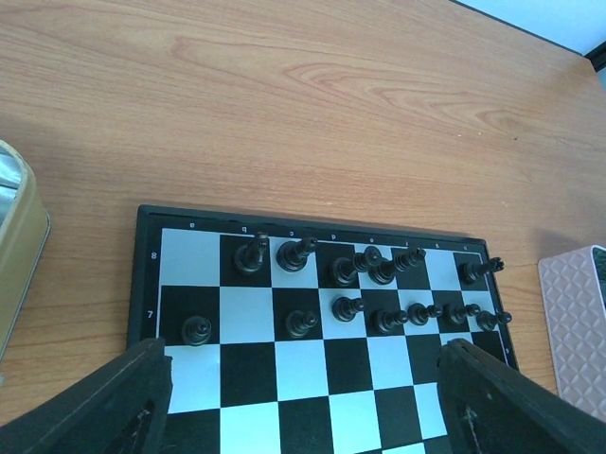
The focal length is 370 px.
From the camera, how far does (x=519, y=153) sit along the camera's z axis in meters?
0.43

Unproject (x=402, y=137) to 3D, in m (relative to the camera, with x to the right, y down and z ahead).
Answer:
(0.098, -0.086, 0.351)

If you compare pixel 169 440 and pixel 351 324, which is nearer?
pixel 169 440

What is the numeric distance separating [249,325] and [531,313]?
27.5 cm

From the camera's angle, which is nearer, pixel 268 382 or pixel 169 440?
pixel 169 440

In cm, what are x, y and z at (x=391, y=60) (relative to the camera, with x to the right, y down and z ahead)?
(9.7, -17.8, 38.9)

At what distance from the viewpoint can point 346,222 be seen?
28.6 cm

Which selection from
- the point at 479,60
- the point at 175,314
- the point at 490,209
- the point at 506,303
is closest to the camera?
the point at 175,314

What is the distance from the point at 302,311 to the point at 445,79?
33.6 cm

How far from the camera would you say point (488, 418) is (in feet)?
0.25

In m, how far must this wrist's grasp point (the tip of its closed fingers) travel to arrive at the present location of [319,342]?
0.13

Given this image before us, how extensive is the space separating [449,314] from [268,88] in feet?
0.74

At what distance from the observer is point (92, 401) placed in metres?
0.07

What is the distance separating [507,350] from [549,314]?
8.6cm

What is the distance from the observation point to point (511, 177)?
40.5 cm

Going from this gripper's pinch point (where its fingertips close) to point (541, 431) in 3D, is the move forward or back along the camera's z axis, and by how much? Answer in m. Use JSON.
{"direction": "back", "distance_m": 0.036}

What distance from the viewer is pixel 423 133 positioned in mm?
366

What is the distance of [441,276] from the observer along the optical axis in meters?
0.28

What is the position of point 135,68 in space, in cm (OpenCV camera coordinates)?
(-11.5, -11.2, 25.7)

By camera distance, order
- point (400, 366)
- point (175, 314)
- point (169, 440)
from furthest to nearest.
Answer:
point (400, 366)
point (175, 314)
point (169, 440)

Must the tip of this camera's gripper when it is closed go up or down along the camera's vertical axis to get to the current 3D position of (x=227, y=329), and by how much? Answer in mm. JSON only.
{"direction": "down", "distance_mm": 21}

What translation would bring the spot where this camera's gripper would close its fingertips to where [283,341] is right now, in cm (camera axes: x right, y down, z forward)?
(-1.1, 3.1, 11.9)

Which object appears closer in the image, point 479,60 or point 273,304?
point 273,304

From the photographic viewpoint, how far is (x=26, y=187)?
153mm

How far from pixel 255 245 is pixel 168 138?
0.10m

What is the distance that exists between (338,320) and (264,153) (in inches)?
5.19

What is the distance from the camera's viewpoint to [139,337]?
18.4 centimetres
